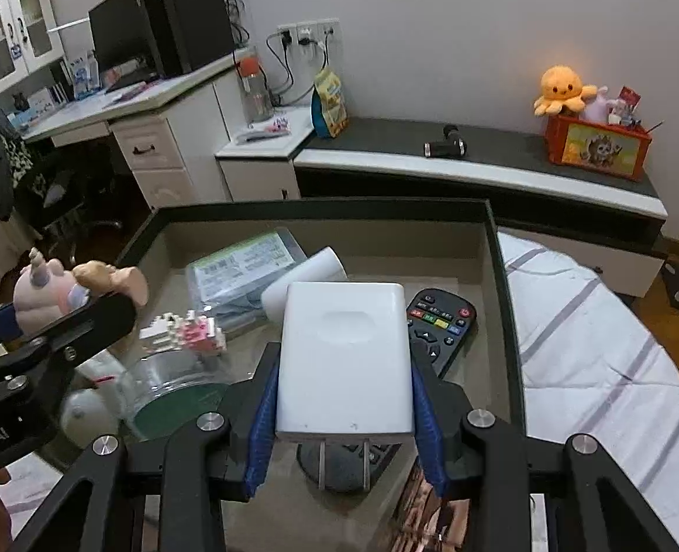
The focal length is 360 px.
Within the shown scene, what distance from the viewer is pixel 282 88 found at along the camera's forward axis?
1.271 m

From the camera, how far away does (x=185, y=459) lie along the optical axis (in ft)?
0.207

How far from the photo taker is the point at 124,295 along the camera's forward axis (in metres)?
0.128

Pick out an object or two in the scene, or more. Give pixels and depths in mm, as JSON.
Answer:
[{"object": "white cylinder", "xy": [314, 272], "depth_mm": 212}, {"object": "doll", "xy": [57, 284], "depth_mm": 125}, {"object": "white plug adapter", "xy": [344, 360], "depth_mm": 104}, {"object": "labelled plastic case", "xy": [244, 266], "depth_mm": 255}, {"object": "box", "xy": [502, 307], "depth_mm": 188}, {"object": "black remote", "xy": [437, 325], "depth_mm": 220}]

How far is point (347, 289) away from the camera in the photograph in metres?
0.118

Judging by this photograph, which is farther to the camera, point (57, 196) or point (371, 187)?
point (57, 196)

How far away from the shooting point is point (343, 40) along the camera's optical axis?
3.522 ft

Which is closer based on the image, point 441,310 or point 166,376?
point 166,376

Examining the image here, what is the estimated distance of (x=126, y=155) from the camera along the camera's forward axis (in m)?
1.070

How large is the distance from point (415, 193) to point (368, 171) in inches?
5.92

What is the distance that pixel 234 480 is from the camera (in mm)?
64

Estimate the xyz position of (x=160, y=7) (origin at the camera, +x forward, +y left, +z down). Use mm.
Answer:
(822, 585, -861)

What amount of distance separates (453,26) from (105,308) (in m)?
1.224

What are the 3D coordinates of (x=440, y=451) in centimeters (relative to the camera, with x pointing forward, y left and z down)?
(7.1, -2.2, 3.9)

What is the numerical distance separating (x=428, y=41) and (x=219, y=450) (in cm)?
125.9

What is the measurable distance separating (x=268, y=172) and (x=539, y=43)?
99.8 centimetres

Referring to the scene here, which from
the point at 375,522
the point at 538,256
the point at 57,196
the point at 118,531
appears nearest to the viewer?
the point at 118,531

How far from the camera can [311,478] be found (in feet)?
0.532
